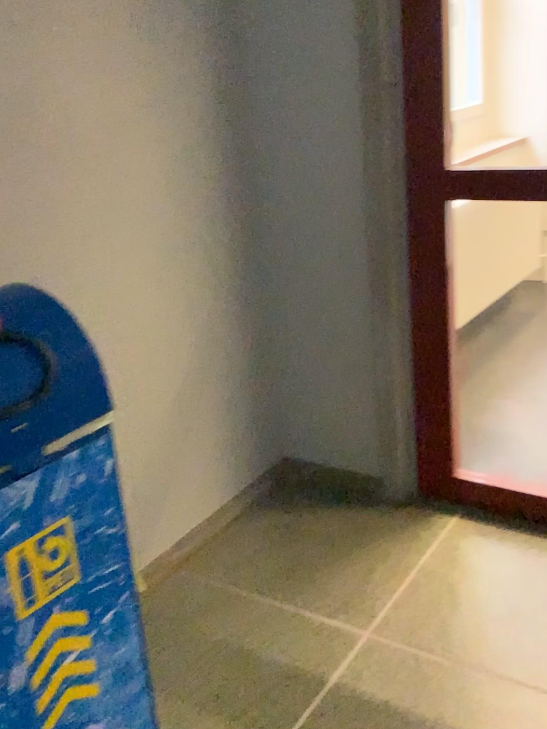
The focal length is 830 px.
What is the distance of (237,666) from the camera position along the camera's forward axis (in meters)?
2.14

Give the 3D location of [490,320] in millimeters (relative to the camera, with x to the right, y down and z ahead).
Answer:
(1164, -234, 4446)

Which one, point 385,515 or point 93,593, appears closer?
point 93,593

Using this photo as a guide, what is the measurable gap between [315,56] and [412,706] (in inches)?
69.3

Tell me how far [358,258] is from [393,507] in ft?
2.75

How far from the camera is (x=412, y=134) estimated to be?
235cm

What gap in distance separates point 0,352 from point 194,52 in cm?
142

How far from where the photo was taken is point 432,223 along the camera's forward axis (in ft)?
7.85

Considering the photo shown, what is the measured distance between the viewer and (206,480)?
8.92 feet

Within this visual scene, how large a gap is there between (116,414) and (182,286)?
0.44 meters

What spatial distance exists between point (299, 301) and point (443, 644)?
1.14 meters

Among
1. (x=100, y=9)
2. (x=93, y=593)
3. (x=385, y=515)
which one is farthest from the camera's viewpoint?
(x=385, y=515)

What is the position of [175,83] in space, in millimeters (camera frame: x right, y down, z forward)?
(-284, -810, 2344)

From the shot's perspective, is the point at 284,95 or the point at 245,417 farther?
the point at 245,417

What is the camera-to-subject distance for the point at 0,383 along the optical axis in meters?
1.31

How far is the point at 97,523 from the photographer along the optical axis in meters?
1.49

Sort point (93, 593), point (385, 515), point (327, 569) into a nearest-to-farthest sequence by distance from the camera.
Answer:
point (93, 593)
point (327, 569)
point (385, 515)

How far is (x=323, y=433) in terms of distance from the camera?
9.46 ft

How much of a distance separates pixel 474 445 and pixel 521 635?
1004mm

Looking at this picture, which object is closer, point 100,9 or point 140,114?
point 100,9

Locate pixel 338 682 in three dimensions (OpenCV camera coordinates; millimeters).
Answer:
(156, 762, 2056)

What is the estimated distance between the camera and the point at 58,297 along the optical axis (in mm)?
2078

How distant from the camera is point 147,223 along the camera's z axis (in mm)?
2325
